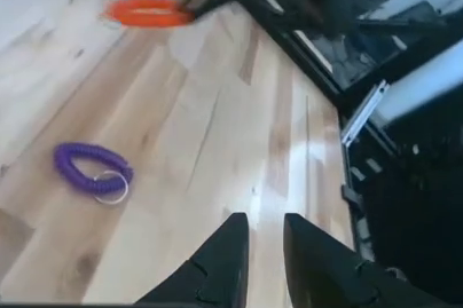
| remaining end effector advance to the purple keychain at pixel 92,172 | 0.16 m |
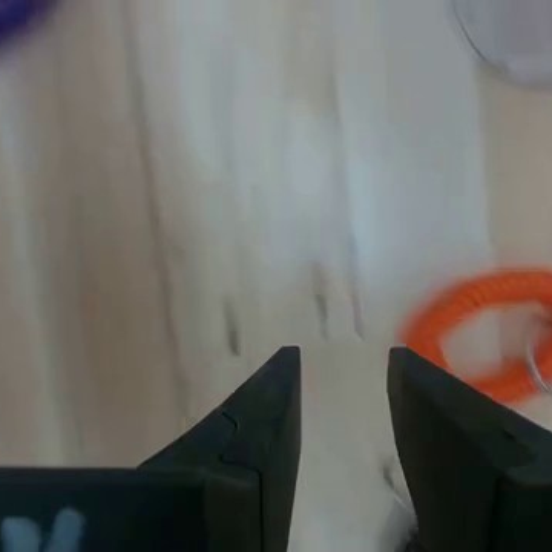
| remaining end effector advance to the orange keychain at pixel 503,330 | 0.04 m |
